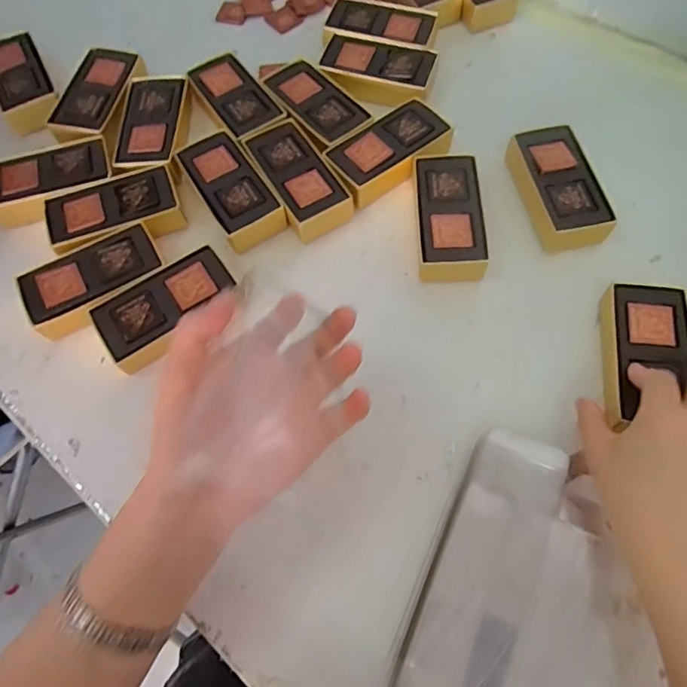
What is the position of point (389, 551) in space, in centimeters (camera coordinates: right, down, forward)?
(3.3, 14.6, 36.8)

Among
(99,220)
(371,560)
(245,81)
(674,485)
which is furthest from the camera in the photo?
(245,81)

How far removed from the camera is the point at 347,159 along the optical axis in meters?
0.48

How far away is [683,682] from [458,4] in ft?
2.04

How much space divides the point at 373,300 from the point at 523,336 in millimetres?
127

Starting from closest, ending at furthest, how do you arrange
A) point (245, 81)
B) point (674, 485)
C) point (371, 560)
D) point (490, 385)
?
point (674, 485) < point (371, 560) < point (490, 385) < point (245, 81)

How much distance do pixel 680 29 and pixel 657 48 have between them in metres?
0.02

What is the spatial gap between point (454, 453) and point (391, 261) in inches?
6.90

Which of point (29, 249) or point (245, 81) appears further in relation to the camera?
point (245, 81)

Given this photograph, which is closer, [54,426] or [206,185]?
[54,426]

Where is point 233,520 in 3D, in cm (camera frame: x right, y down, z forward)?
(-5.9, 9.4, 27.8)

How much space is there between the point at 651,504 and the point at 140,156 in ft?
1.61

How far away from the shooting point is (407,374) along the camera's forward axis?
421 millimetres

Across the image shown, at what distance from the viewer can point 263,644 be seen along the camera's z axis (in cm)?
34.7

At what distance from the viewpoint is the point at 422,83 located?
1.682 feet

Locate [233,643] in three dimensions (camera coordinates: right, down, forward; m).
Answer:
(-0.073, 0.199, 0.347)

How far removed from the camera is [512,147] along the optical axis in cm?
48.3

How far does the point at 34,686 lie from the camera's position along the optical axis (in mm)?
267

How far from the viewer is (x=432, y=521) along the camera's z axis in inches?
14.78

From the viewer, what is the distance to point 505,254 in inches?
17.95

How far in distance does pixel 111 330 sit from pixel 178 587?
0.715ft

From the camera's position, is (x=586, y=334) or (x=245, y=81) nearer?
(x=586, y=334)

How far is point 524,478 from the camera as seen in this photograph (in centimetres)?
35.2
